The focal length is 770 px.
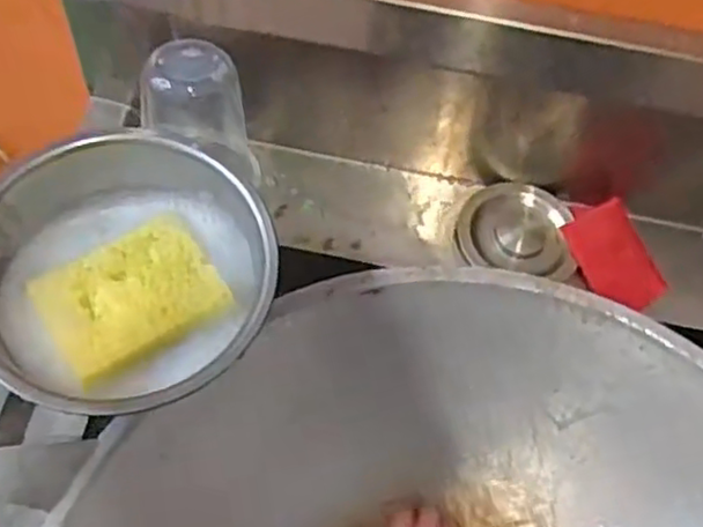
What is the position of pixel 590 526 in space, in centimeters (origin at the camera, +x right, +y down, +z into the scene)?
(17.3, 19.1, 56.3)

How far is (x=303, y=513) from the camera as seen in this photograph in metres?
0.542

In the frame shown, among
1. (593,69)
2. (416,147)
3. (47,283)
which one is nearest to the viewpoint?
(47,283)

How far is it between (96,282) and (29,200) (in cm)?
6.9

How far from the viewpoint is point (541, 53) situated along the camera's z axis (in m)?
0.530

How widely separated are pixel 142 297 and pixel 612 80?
1.113 feet

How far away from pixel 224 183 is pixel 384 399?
20.0cm

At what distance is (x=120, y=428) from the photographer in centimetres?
46.3

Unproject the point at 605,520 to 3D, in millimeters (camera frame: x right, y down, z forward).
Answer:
(183, 185, 561)

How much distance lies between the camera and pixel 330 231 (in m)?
0.553

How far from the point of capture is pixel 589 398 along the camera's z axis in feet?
1.830

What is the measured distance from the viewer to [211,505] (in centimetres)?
50.4

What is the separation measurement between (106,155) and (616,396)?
38.6cm

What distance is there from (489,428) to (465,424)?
0.018 metres

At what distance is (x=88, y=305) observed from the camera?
0.453 m

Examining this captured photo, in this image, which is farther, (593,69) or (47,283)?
(593,69)

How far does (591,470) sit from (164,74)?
40.4cm

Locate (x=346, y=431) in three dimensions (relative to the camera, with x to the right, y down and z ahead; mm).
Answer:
(-4, 122, 558)

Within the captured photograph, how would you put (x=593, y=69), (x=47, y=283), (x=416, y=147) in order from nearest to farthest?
1. (x=47, y=283)
2. (x=593, y=69)
3. (x=416, y=147)

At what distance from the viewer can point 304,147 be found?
0.587 m

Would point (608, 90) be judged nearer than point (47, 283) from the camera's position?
No

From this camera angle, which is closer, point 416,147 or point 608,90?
point 608,90

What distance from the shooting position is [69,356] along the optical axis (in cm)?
44.2
